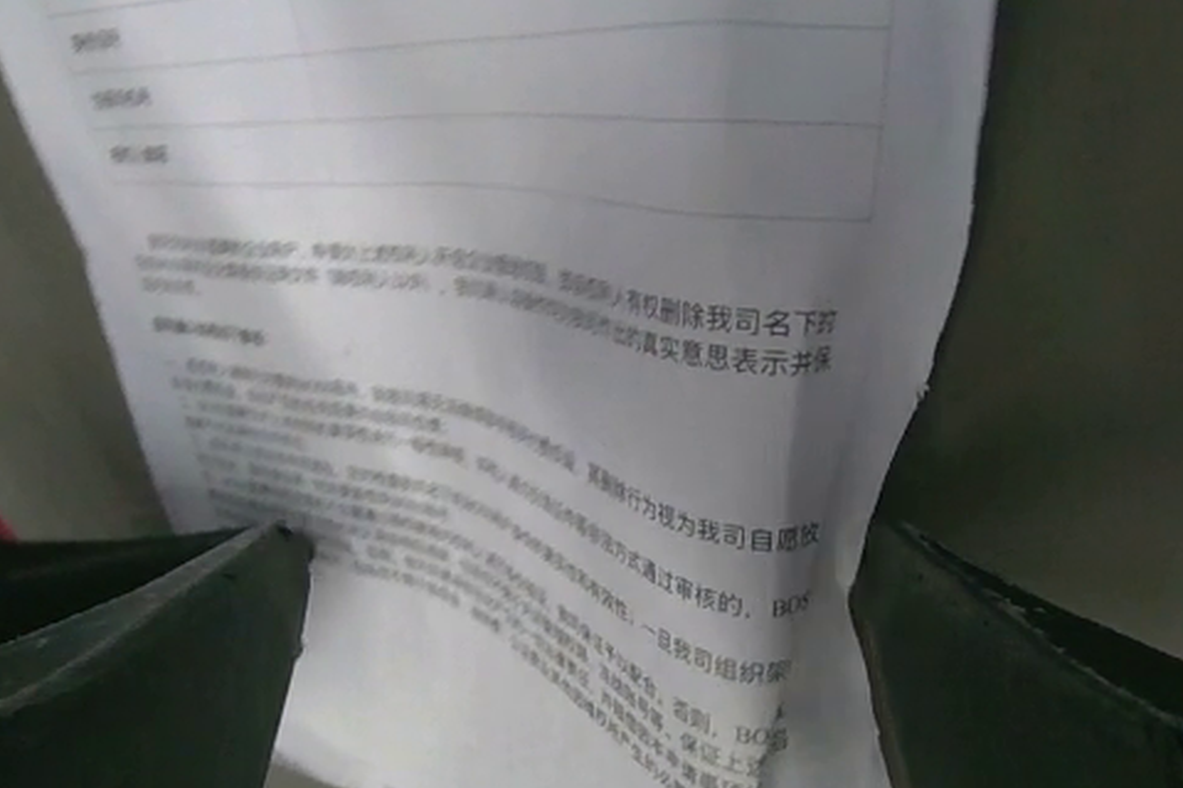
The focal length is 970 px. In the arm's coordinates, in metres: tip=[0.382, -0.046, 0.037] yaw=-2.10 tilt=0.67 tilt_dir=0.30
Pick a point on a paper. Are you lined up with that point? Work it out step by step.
Paper: pixel (538, 254)
Spot straight below the gripper: (625, 503)
Gap right in the image: about -0.019 m
Gap up in the image: about 0.039 m
Image right, in the arm's axes = (cos(yaw), sin(yaw)) = (cos(-2.10), sin(-2.10)) = (-0.505, -0.863)
Image up, in the arm's axes = (-sin(yaw), cos(yaw)) = (0.863, -0.505)
Move = gap right * image right + gap up * image up = -0.019 * (-0.505, -0.863) + 0.039 * (0.863, -0.505) = (0.043, -0.003) m
Goal = tip + move = (0.382, -0.046) + (0.043, -0.003) = (0.425, -0.049) m
Length of the move = sqrt(0.043^2 + (-0.003)^2) = 0.043 m
Lined up (within 0.02 m)? 0.043 >= 0.02, so no
